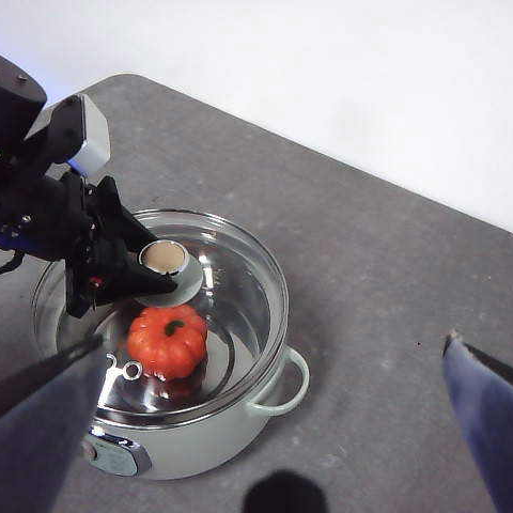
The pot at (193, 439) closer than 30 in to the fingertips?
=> Yes
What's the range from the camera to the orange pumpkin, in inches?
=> About 18.6 in
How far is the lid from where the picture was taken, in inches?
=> About 21.3 in
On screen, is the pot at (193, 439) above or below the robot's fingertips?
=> Below
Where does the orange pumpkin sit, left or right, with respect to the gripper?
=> Left
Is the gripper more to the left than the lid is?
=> No
